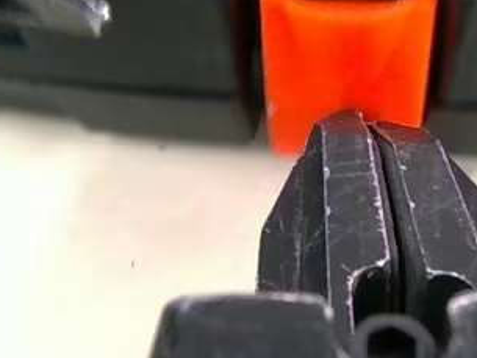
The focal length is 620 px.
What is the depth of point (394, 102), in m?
0.099
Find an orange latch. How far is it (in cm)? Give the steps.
Position in the image: (338, 50)
Endpoints: (264, 58), (429, 65)
Apparent size = √((429 − 264)² + (65 − 58)²) = 165 px
True size ≈ 2.7 cm
Distance = focal length × true size / apparent size = 620 × 2.7 / 165 = 10.1 cm
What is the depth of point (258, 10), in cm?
10.4
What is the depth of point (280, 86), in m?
0.105
